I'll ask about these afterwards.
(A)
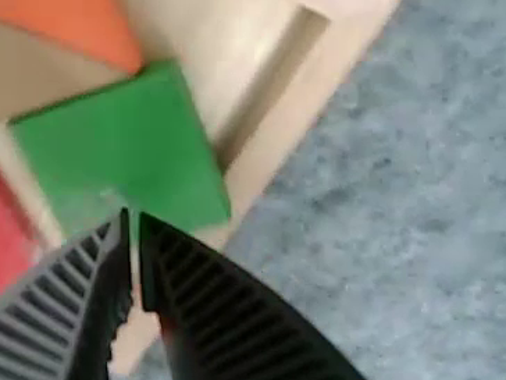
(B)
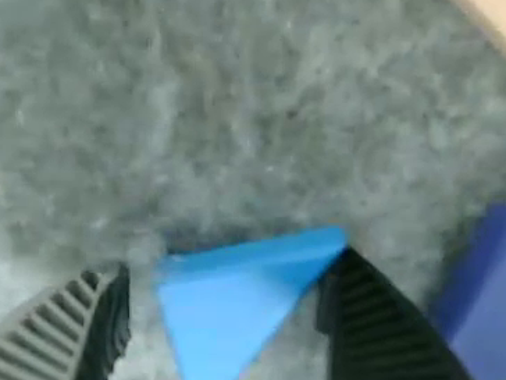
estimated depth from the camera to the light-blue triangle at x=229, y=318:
116 millimetres.
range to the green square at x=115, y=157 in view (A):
123 millimetres.
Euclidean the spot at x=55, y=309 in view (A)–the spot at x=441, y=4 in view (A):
81 millimetres.
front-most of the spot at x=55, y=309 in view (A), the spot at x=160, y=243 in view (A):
The spot at x=55, y=309 in view (A).
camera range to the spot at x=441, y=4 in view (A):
111 millimetres.
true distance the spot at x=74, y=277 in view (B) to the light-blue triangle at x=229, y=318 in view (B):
29 millimetres.
